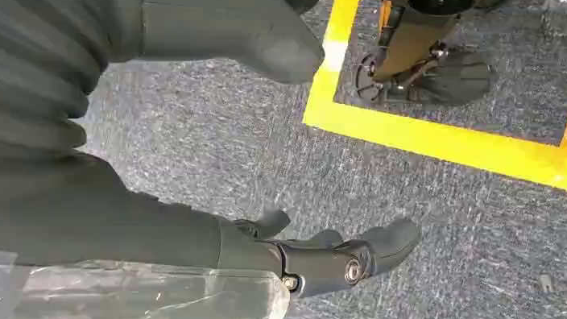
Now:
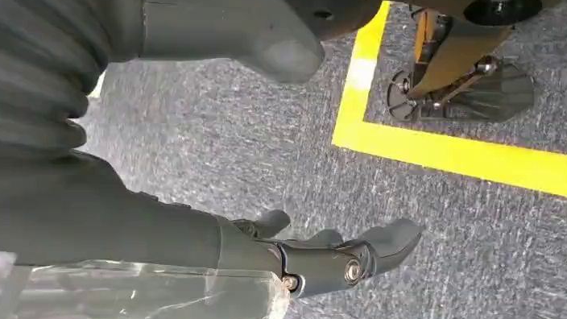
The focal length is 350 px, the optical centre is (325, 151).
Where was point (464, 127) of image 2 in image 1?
[426, 110]
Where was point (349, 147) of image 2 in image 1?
[319, 126]
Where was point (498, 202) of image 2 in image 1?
[453, 181]
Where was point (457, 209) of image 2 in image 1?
[417, 186]
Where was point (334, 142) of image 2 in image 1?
[305, 121]
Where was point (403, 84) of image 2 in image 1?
[370, 66]
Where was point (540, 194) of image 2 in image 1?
[490, 174]
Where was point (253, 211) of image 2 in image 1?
[225, 187]
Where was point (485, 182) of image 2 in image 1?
[442, 162]
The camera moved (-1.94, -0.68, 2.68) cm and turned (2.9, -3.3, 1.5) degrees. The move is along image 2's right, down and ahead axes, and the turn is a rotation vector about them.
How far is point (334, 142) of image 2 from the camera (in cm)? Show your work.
Same point in image 1: (305, 121)
Lens distortion: small
With the camera's turn undone = (305, 121) rotated by (-2.9, 3.3, -1.5) degrees = (325, 139)
Parallax in x = 325 − 334 = -9 px, too small to triangulate
Depth ≈ 69.1 cm
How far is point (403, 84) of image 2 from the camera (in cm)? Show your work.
Same point in image 1: (370, 66)
Lens distortion: small
With the camera's turn undone = (370, 66) rotated by (-2.9, 3.3, -1.5) degrees = (388, 82)
Parallax in x = 388 − 403 = -15 px
Pixels from centre = 388 − 325 = 63 px
Depth = (focal length × move right − pixels from centre × move ahead) / parallax = (350 × (-1.94) − 63 × 2.68) / (-15) = (-679 − 168.84) / (-15) = -847.84 / (-15) = 56.5 cm
